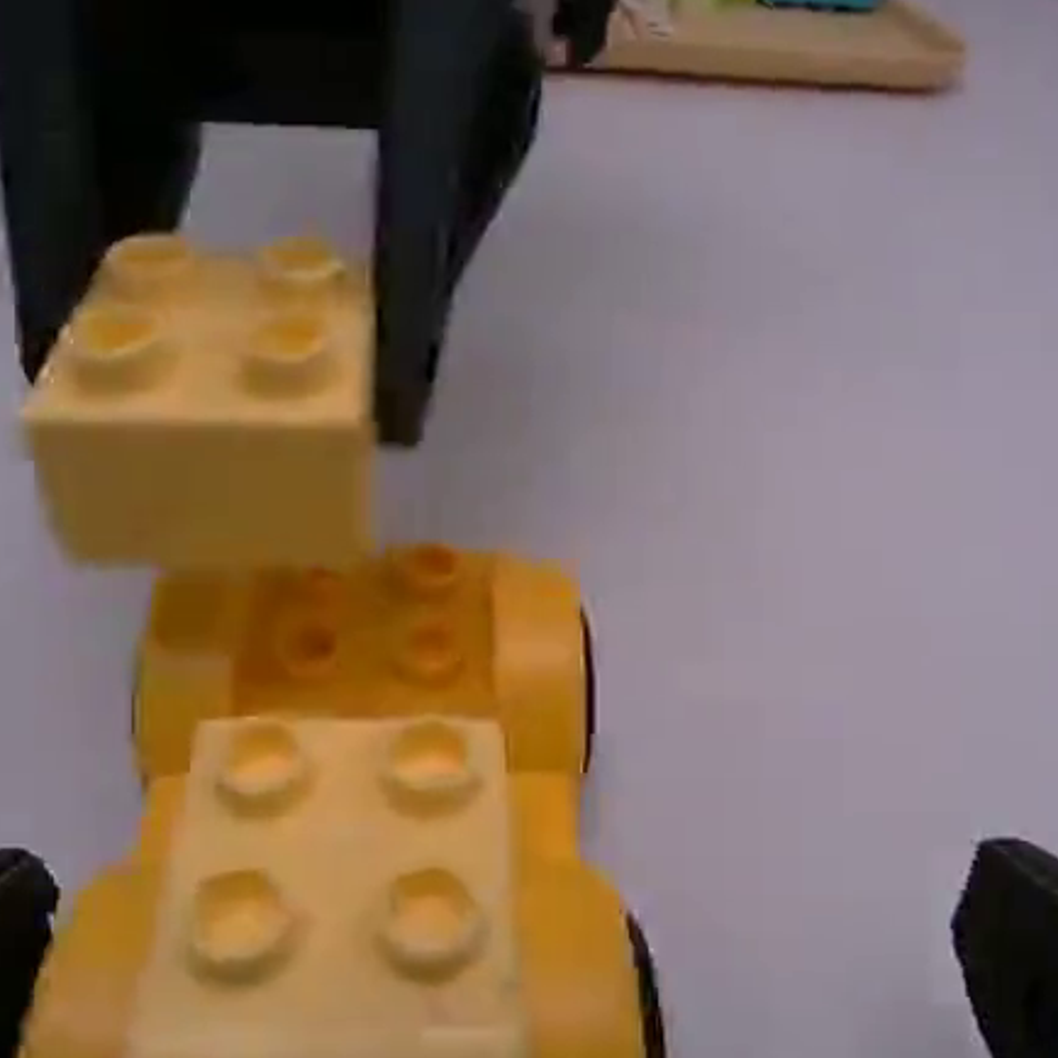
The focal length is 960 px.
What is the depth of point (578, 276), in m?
0.26
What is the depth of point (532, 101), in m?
0.15
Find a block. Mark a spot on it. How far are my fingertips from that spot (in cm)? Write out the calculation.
Where the fingertips would meet: pixel (512, 900), depth: about 9.5 cm
Block: pixel (196, 415), depth: about 8.9 cm
Ahead = object depth - fingertip depth = 8.9 - 9.5 = -0.6 cm
Right of the fingertips: about -3.0 cm
Down from the fingertips: about -4.7 cm
Distance = sqrt(ahead^2 + right^2 + down^2) = sqrt((-0.6)^2 + (-3.0)^2 + (-4.7)^2) = 5.6 cm
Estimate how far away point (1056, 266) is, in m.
0.29
